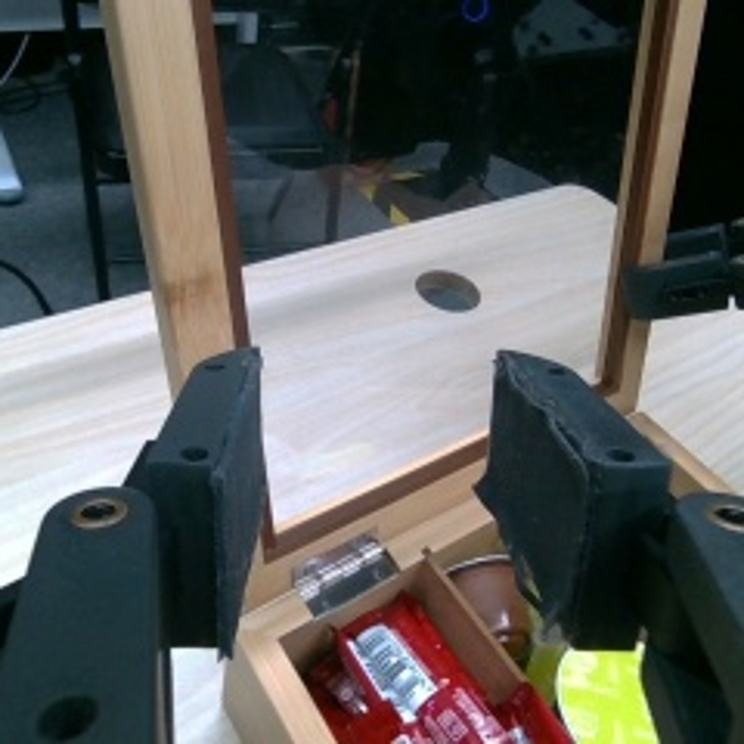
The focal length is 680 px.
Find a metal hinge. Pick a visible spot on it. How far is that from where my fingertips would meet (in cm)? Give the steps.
Where the fingertips would meet: at (379, 417), depth ~ 11.4 cm
Metal hinge: at (339, 575), depth ~ 24.7 cm
Ahead = object depth - fingertip depth = 24.7 - 11.4 = 13.3 cm
Right of the fingertips ~ -0.3 cm
Down from the fingertips ~ 6.7 cm
Distance = sqrt(ahead**2 + right**2 + down**2) = sqrt(13.3**2 + (-0.3)**2 + 6.7**2) = 14.9 cm
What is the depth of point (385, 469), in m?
0.259
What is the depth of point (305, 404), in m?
0.226
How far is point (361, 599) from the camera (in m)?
0.250
